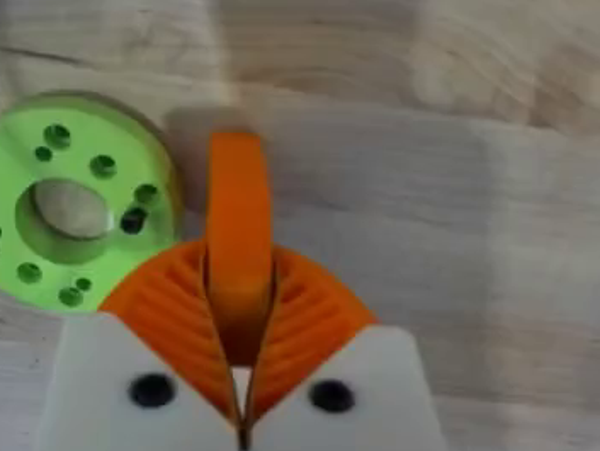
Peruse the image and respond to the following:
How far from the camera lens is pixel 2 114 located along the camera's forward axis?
211mm

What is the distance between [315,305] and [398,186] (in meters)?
0.096

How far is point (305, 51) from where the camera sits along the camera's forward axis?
0.226m

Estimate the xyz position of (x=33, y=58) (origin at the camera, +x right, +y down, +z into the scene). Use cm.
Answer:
(-9.7, -6.1, 21.8)

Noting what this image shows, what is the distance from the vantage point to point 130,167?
219 millimetres

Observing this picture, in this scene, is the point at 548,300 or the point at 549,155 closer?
the point at 549,155

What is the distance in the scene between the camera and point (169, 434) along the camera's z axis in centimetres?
12.5

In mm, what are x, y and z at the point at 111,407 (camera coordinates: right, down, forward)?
(-42, 40, 133)

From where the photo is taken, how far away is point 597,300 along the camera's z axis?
0.292 metres

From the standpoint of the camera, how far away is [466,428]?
325 mm

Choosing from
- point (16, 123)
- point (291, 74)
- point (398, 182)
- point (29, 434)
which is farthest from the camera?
point (29, 434)

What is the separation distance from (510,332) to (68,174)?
207mm

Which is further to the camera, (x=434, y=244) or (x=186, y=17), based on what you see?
(x=434, y=244)

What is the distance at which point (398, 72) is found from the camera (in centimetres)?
23.4

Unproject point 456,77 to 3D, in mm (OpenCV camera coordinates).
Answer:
(57, -54, 237)

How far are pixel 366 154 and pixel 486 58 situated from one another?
0.178 ft

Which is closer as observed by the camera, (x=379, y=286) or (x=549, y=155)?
(x=549, y=155)

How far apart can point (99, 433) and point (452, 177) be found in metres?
0.177

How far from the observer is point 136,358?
14.7 cm

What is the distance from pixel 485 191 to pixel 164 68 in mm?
136

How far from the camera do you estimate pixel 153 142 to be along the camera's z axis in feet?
0.740

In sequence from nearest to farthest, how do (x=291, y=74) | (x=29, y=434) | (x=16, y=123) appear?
(x=16, y=123), (x=291, y=74), (x=29, y=434)

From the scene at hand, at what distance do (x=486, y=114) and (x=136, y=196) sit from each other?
135 millimetres
